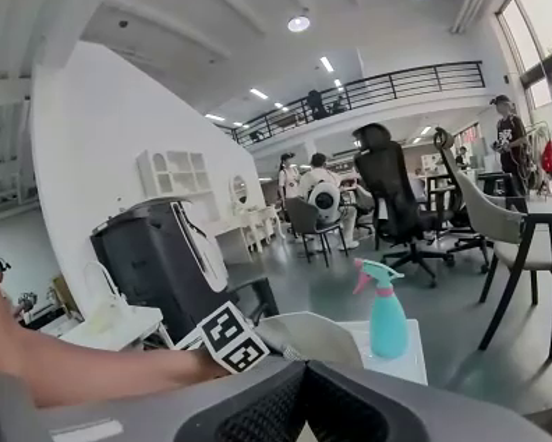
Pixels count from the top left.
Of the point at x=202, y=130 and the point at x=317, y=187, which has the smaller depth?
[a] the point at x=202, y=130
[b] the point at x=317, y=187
b
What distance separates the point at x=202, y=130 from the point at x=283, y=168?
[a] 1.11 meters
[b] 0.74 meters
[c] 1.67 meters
c
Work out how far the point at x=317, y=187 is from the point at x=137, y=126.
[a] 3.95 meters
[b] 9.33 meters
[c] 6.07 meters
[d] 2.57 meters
d
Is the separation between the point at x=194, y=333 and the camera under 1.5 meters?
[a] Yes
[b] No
a
